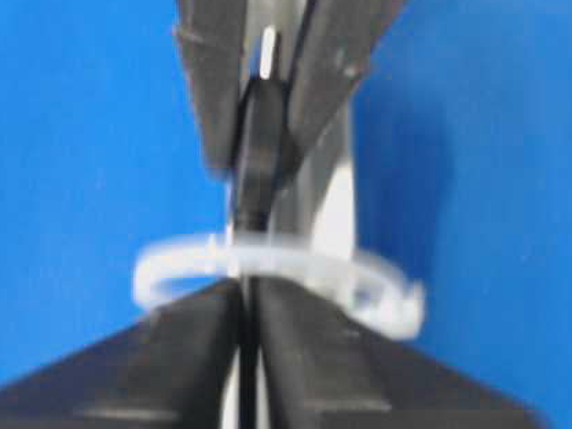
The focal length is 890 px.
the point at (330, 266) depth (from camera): 14.9 cm
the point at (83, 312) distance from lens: 21.9 cm
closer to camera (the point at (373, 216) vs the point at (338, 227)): The point at (338, 227)
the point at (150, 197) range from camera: 23.3 cm
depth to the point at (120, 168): 23.7 cm
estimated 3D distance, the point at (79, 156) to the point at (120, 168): 1.2 cm
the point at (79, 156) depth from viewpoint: 23.7 cm
